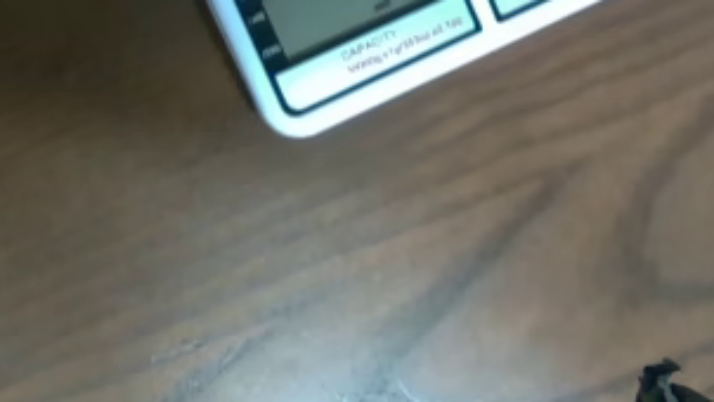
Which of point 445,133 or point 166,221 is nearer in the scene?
point 166,221

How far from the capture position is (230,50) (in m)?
0.222

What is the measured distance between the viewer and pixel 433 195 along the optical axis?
0.253m

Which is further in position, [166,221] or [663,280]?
[663,280]

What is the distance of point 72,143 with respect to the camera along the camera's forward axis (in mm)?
227

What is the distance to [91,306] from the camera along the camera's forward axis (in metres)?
0.228

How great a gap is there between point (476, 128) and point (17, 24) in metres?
0.149

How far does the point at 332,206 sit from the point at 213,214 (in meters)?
0.037

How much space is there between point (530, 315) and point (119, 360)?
5.21 inches

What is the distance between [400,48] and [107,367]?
0.432 feet

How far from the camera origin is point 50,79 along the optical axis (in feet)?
0.740

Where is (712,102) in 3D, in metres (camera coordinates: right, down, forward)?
(0.121, -0.034, 0.277)

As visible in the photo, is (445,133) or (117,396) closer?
(117,396)

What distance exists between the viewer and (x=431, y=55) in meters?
0.237

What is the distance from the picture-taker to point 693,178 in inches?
10.83

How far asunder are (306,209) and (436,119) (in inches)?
2.04

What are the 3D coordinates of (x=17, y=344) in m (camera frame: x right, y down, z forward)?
(-0.102, 0.043, 0.223)

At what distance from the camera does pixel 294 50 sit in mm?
225

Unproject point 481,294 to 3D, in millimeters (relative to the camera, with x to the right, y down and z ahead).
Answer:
(39, 30, 257)

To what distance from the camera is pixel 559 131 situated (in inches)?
10.38

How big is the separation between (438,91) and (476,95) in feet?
0.043
